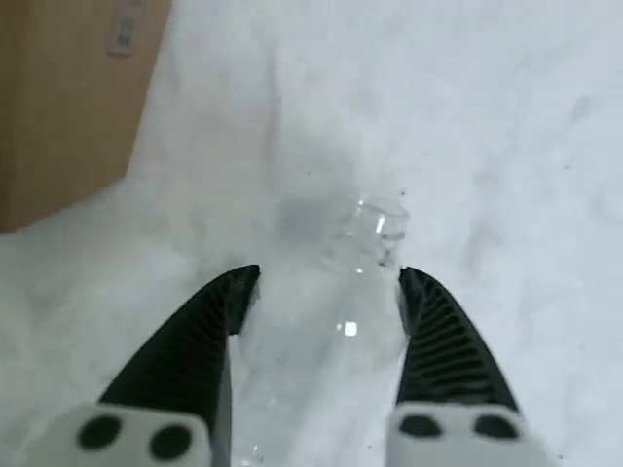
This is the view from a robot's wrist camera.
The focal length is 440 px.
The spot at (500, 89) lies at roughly 0.124m from the camera.
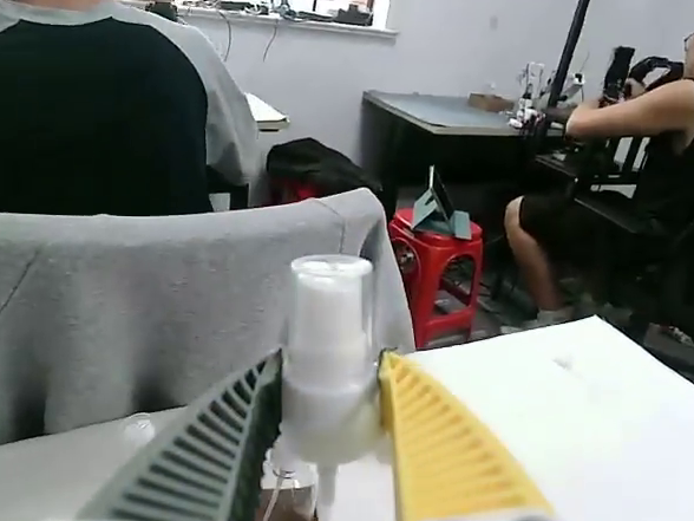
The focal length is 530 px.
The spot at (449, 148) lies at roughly 2.155m from the camera.
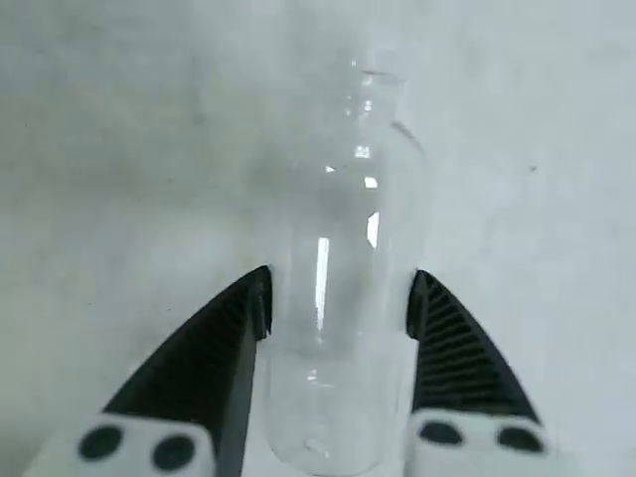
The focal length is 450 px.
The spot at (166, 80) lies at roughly 0.137m from the camera.
